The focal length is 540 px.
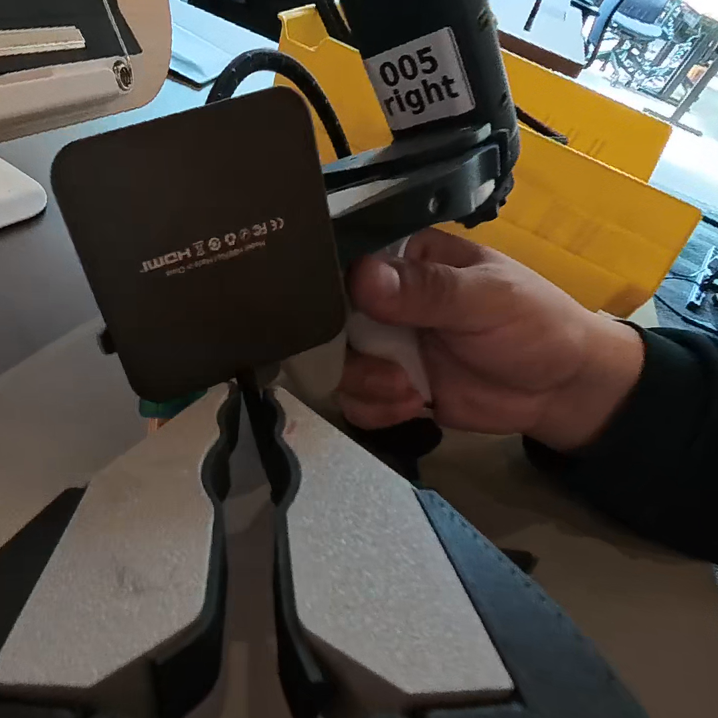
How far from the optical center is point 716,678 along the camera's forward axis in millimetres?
248

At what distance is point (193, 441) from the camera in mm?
102

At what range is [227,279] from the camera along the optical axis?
5.05 inches

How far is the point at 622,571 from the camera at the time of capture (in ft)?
0.905

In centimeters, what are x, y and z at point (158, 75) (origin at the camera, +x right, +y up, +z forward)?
(-11.3, 15.0, 30.0)

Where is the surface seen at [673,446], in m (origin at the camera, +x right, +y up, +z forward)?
(0.143, -0.046, 0.286)

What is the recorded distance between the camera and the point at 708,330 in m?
2.694

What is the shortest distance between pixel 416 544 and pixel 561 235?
348mm

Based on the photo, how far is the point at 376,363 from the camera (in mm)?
223

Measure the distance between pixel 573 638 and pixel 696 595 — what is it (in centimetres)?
26.1

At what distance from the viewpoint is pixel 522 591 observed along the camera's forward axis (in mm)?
79

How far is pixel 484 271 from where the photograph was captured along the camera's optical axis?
0.708ft

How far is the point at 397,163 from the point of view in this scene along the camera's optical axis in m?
0.202

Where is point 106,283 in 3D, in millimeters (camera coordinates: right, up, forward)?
(-60, 17, 120)
